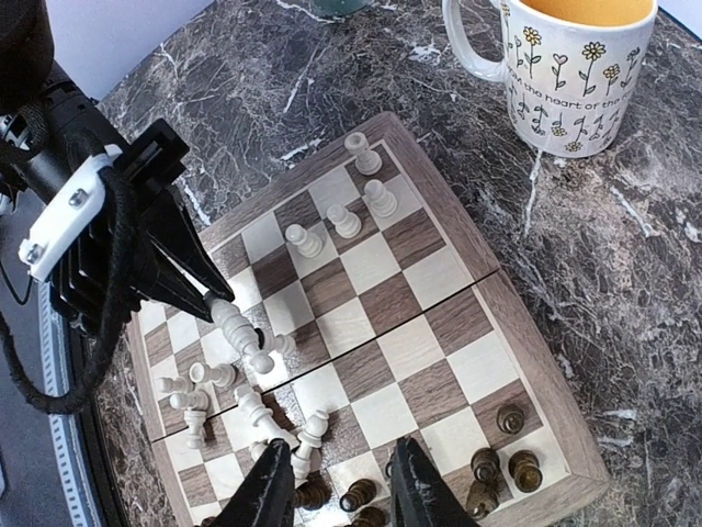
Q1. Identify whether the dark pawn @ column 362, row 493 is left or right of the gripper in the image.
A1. right

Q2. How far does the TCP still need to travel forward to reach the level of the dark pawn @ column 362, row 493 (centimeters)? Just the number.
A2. 4.5

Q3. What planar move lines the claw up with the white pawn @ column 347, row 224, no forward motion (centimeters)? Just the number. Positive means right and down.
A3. (0.3, -0.9)

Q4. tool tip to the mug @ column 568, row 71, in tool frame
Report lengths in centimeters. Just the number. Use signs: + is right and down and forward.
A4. (11.4, -11.1, 11.4)

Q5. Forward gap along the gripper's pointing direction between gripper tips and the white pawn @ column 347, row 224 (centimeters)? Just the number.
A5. 15.8

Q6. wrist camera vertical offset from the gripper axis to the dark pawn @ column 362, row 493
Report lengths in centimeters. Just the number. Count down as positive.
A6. 10.0

